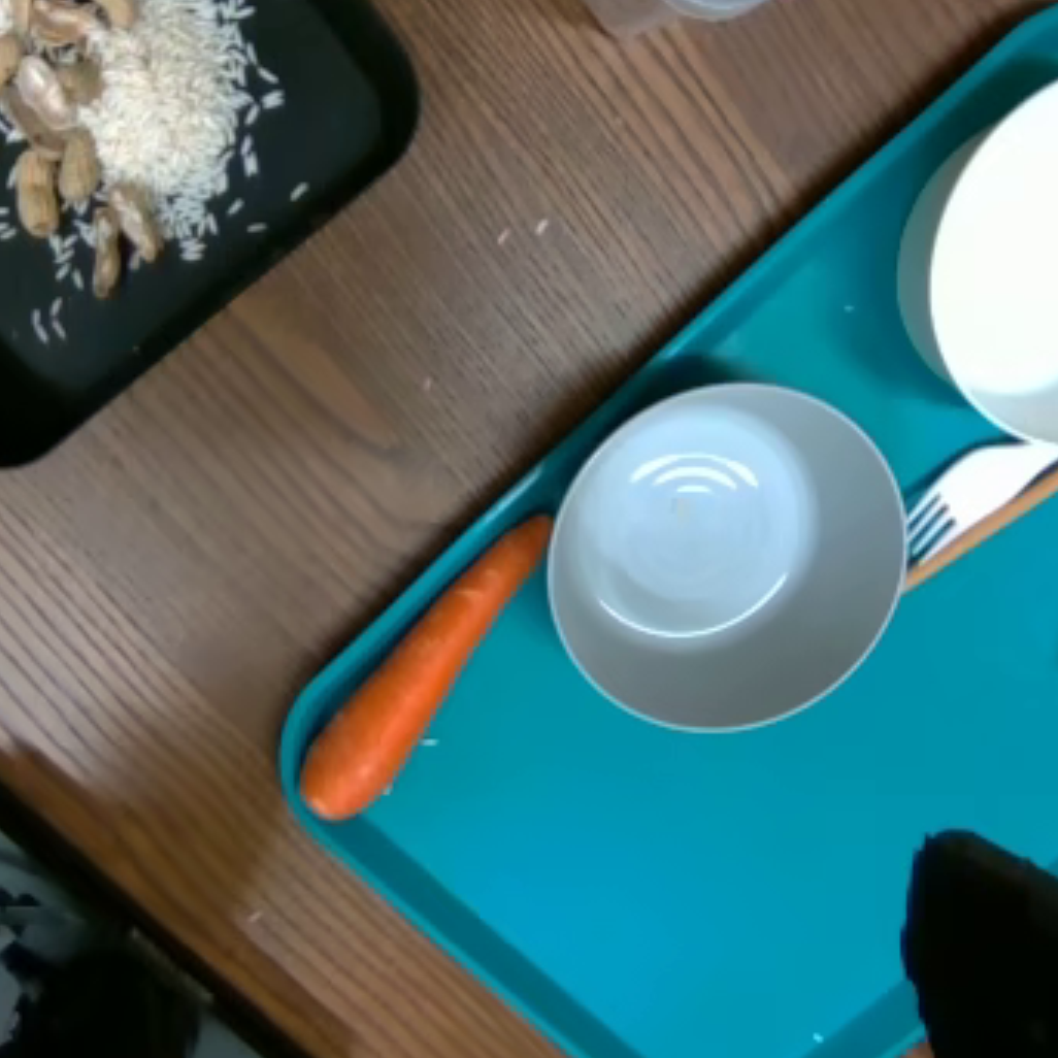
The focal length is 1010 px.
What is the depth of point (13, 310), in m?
0.336
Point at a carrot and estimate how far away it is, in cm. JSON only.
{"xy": [357, 756], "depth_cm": 36.0}
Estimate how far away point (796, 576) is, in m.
0.372
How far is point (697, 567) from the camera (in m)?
0.375
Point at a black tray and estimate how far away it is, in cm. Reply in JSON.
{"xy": [1, 391], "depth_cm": 34.3}
